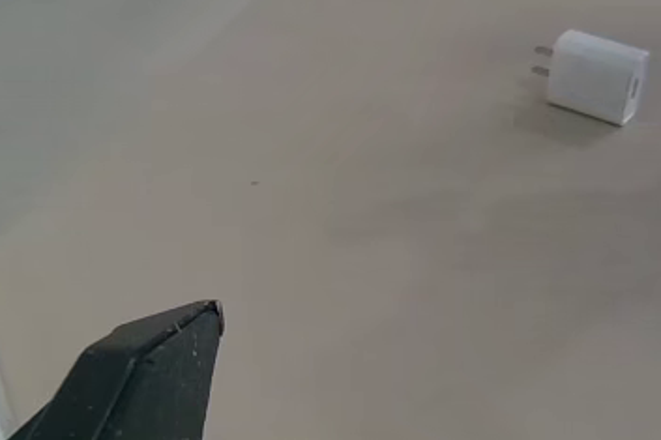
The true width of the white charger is 53 millimeters.
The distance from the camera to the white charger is 382 millimeters.
